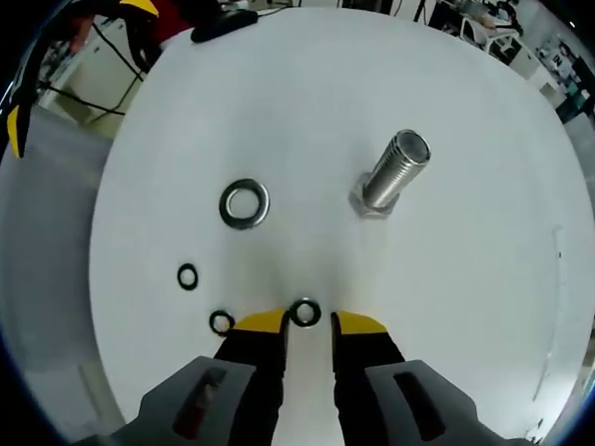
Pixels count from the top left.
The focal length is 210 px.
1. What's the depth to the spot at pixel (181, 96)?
17.6 cm
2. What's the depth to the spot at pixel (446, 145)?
15.0 cm
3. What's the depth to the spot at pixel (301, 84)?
17.0 cm
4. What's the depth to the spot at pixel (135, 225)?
14.2 cm
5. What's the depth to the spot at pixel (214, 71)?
18.4 cm
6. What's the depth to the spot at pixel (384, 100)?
16.3 cm
